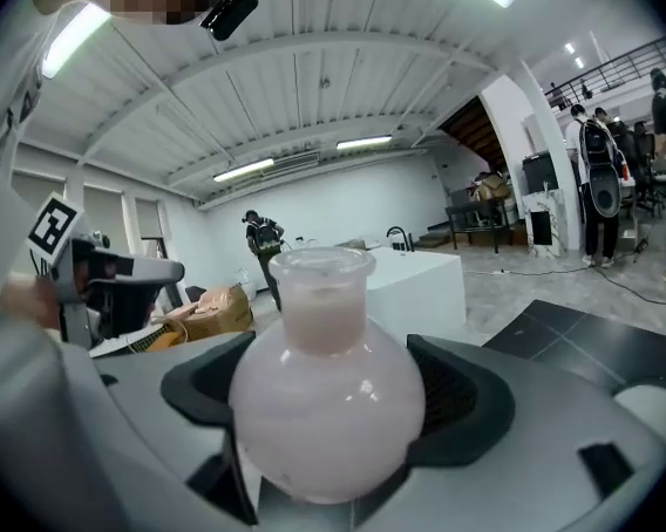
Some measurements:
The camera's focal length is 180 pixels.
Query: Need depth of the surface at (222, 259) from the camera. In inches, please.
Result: ~157.8in
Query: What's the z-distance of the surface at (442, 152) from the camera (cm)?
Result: ~400.1cm
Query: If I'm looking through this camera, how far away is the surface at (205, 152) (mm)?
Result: ~2133mm
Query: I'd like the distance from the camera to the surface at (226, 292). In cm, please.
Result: ~220.9cm
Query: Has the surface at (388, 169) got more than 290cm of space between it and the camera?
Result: yes
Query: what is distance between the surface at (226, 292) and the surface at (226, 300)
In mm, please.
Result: ~134mm
